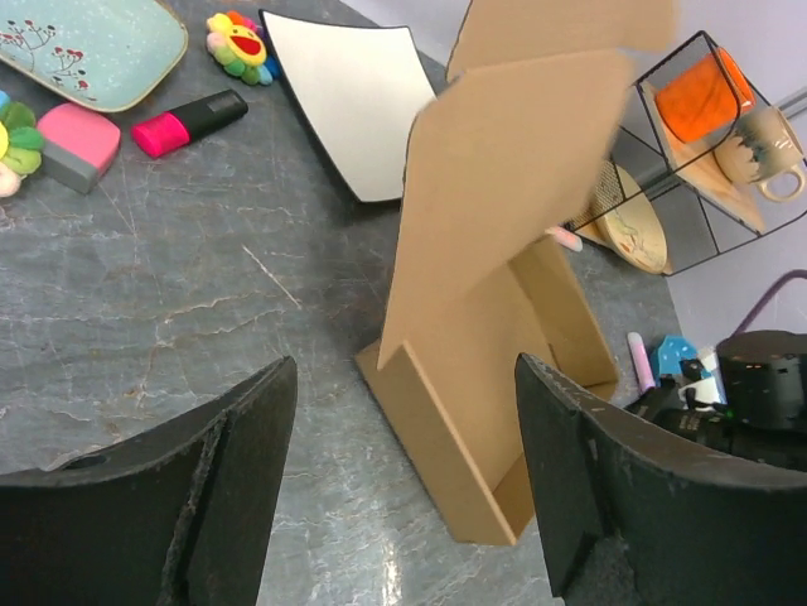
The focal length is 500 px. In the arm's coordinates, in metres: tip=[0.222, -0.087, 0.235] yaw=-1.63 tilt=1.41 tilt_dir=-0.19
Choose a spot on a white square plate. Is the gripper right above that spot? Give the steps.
White square plate: pixel (347, 101)
Spot straight below the gripper: (192, 470)
Offset right in the image ≈ 0.076 m
Offset up in the image ≈ 0.364 m
Image right, in the arm's axes = (cos(yaw), sin(yaw)) = (cos(-1.63), sin(-1.63)) = (-0.059, -0.998)
Image up, in the arm's axes = (-sin(yaw), cos(yaw)) = (0.998, -0.059)
Move = offset right × image right + offset up × image up = 0.076 × (-0.059, -0.998) + 0.364 × (0.998, -0.059) = (0.359, -0.097) m
Target = tip + move = (0.222, -0.087) + (0.359, -0.097) = (0.581, -0.184) m
Length of the move = √(0.359² + (-0.097)²) = 0.372 m
Lined up (within 0.02 m)? 0.372 ≥ 0.02, so no
